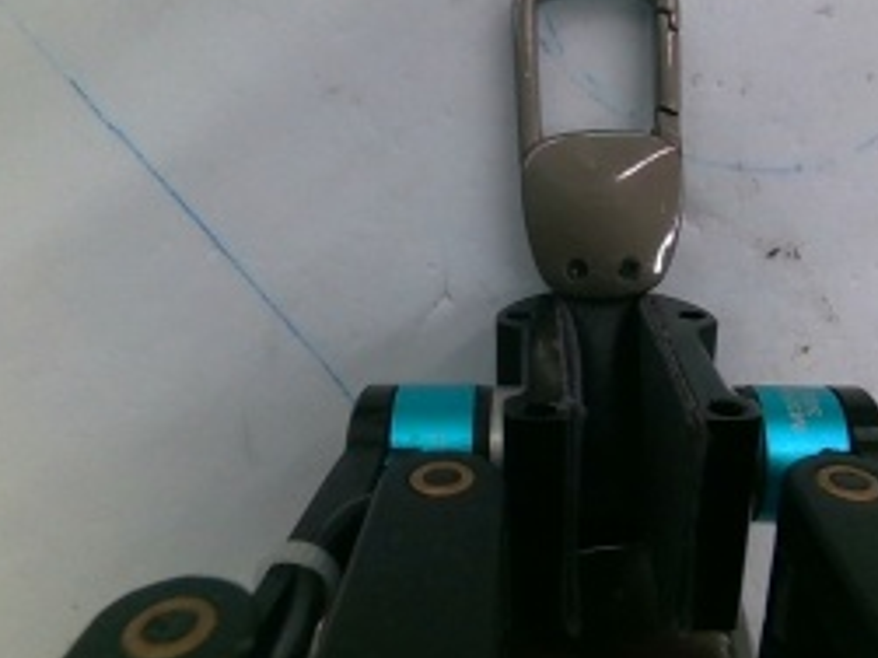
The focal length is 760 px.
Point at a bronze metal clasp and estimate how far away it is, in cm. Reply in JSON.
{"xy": [599, 148], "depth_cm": 8.2}
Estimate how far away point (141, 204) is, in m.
0.101
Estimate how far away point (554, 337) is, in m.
0.082
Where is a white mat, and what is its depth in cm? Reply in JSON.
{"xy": [43, 253], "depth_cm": 10.2}
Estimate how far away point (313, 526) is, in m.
0.071
